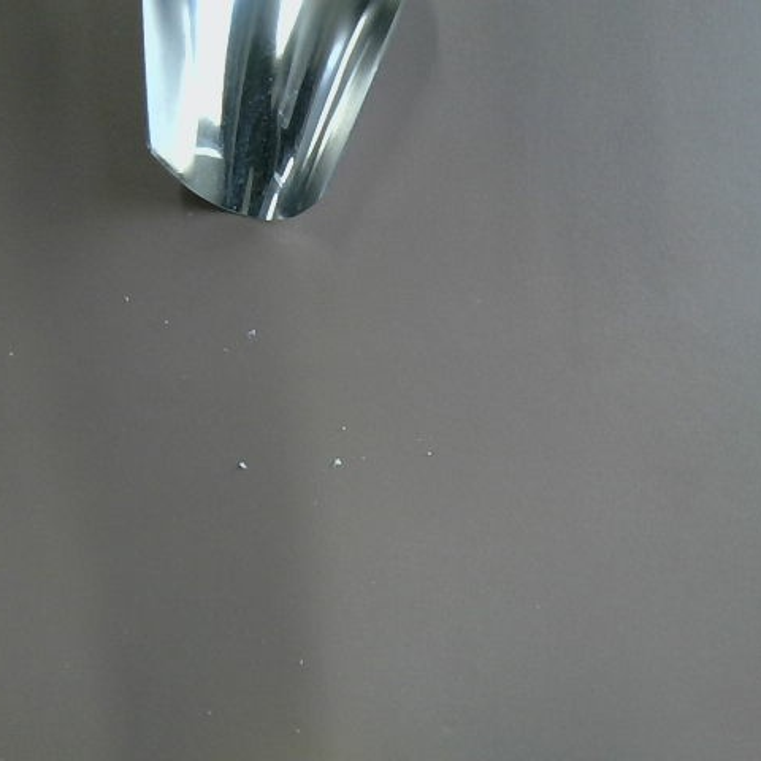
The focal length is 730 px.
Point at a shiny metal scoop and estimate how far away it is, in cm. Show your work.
Position in the image: (257, 83)
Endpoints: (148, 110), (359, 110)
Apparent span = 359 − 148 = 211 px
True span ≈ 7.8 cm
Distance = focal length × true span / apparent span = 730 × 7.8 / 211 = 27.0 cm
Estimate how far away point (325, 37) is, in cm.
26.7
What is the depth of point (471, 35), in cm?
29.2
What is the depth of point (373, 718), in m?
0.317
